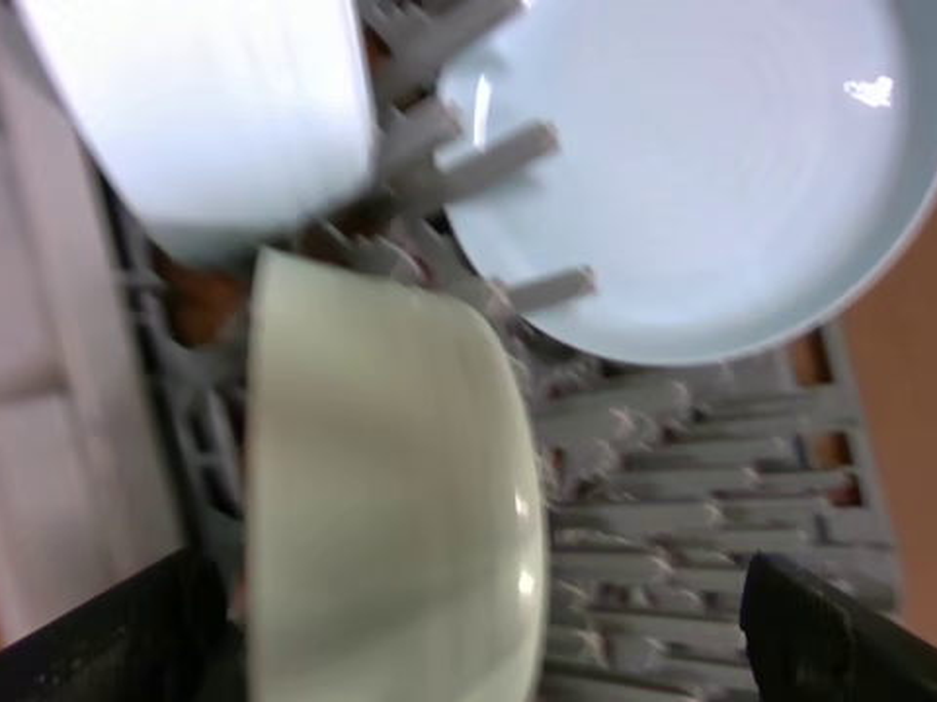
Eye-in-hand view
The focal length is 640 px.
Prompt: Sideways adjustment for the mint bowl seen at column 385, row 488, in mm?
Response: Left 15 millimeters.

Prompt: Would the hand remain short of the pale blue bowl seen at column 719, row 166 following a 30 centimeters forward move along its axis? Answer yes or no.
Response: No.

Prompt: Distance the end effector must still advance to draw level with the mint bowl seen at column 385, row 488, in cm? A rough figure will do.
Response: Roughly 1 centimeter.

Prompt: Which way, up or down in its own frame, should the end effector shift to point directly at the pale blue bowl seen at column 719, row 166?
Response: Go up.

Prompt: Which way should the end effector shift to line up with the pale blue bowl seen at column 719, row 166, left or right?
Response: Right.

